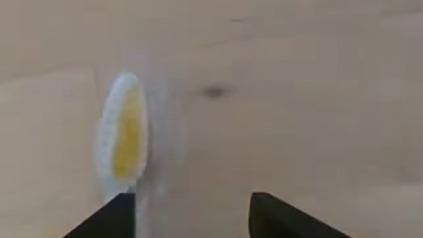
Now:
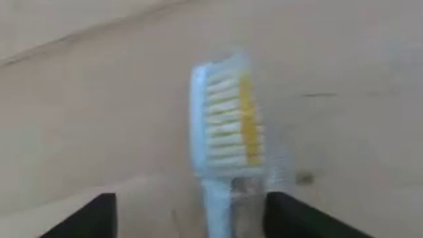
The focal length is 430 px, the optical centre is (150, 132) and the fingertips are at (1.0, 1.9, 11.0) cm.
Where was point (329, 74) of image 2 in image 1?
[255, 5]
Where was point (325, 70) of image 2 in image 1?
[252, 1]
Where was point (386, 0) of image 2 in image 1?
out of view
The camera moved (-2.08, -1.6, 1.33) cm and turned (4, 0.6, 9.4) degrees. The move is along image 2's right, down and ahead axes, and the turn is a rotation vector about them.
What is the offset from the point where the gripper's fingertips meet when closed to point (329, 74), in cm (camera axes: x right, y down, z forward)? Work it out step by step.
Same point in image 1: (255, 5)
Lens distortion: small
Corrected for the turn = (255, 5) rotated by (-4, -0.6, -9.4) degrees = (229, 23)
Parallax in x = 229 - 329 = -100 px
Pixels from centre = 229 - 150 = 79 px
Depth = (focal length * move right - pixels from centre * move ahead) / parallax = (430 * (-2.08) - 79 * 1.33) / (-100) = (-894.4 - 105.07) / (-100) = -999.47 / (-100) = 10.0 cm
Right of the camera = (x - centre x) * depth / focal length = (329 - 150) * 10.0 / 430 = 4.2 cm
Down from the camera = (y - centre y) * depth / focal length = (74 - 132) * 10.0 / 430 = -1.3 cm
Offset = (right, down, depth) - fingertips = (4.2, -1.3, 10.0) - (1.0, 1.9, 11.0) = (3.2, -3.2, -1.0) cm
Between the fingers? no
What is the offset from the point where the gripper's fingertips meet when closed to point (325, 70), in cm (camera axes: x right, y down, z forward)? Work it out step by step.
Same point in image 1: (252, 1)
Lens distortion: small
Corrected for the turn = (252, 1) rotated by (-4, -0.6, -9.4) degrees = (225, 19)
Parallax in x = 225 - 325 = -100 px
Pixels from centre = 225 - 150 = 75 px
Depth = (focal length * move right - pixels from centre * move ahead) / parallax = (430 * (-2.08) - 75 * 1.33) / (-100) = (-894.4 - 99.75) / (-100) = -994.15 / (-100) = 9.9 cm
Right of the camera = (x - centre x) * depth / focal length = (325 - 150) * 9.9 / 430 = 4.0 cm
Down from the camera = (y - centre y) * depth / focal length = (70 - 132) * 9.9 / 430 = -1.4 cm
Offset = (right, down, depth) - fingertips = (4.0, -1.4, 9.9) - (1.0, 1.9, 11.0) = (3.0, -3.3, -1.1) cm
Between the fingers? no
